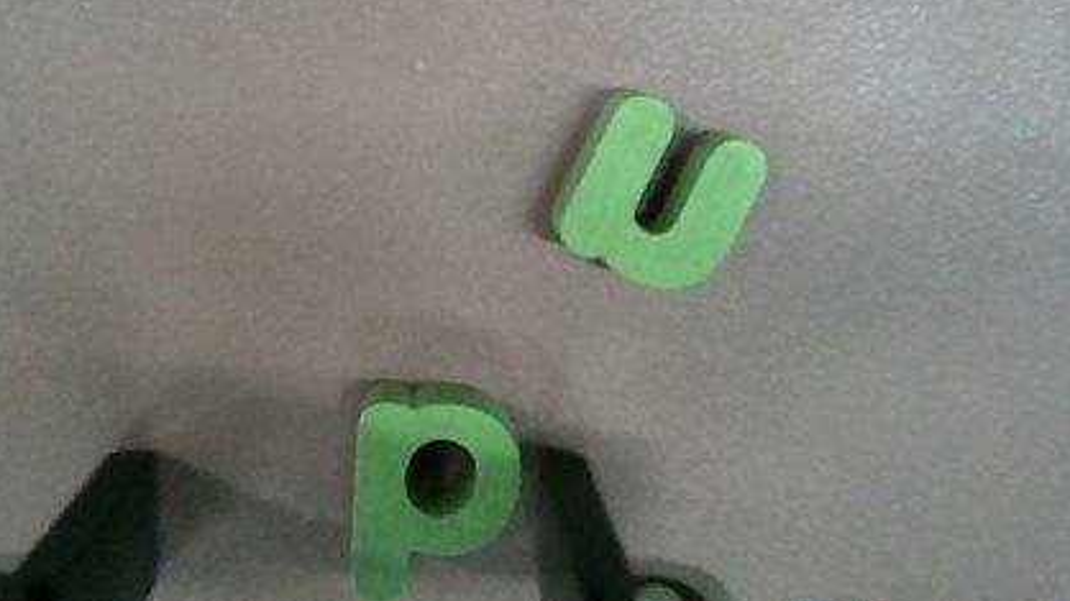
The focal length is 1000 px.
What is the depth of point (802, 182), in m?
0.143
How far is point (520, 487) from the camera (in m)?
0.152
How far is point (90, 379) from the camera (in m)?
0.150
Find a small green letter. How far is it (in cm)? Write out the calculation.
Pixel: (413, 507)
Edge pixels: (354, 493), (518, 493)
Size in the image = 518 − 354 = 164 px
True size ≈ 2.4 cm
Distance = focal length × true size ÷ size in the image = 1000 × 2.4 ÷ 164 = 14.6 cm
